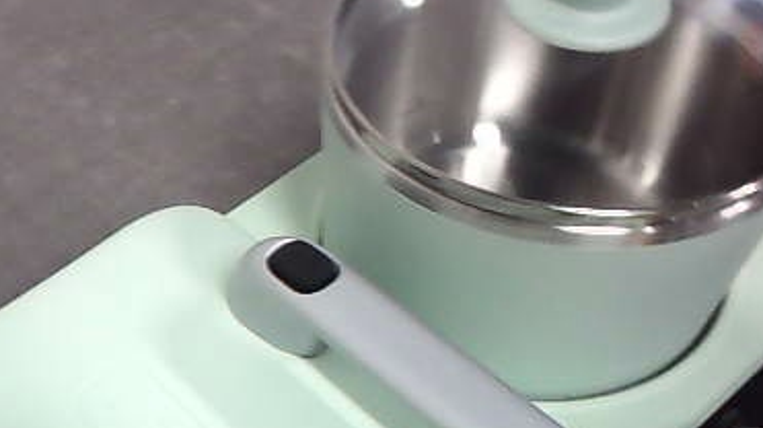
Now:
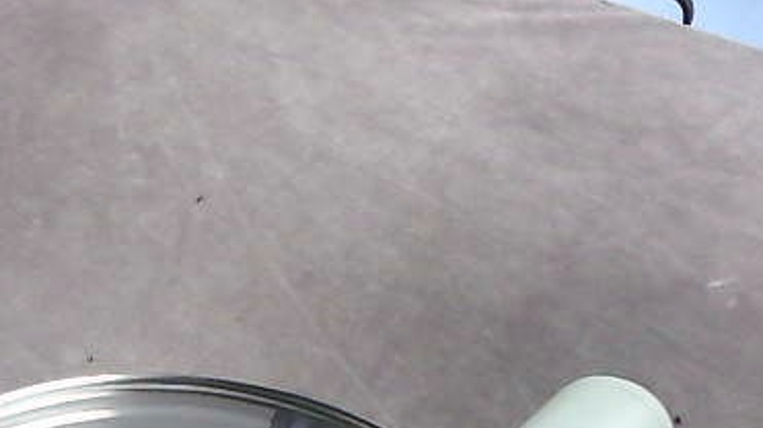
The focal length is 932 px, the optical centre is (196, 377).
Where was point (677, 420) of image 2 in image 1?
out of view
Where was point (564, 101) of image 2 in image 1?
out of view
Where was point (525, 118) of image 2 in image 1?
out of view
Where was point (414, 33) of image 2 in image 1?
out of view
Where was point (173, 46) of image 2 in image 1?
out of view
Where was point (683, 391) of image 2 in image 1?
out of view
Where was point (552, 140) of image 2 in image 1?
out of view
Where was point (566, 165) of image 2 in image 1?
out of view
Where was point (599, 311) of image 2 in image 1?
out of view
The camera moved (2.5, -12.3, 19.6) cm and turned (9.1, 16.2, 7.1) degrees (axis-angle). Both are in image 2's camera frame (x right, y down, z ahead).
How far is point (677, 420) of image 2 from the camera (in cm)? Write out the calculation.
In image 1: out of view, so can't triangulate
Estimated depth ≈ 39.7 cm
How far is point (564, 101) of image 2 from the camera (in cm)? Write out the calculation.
In image 1: out of view, so can't triangulate
Estimated depth ≈ 57.3 cm
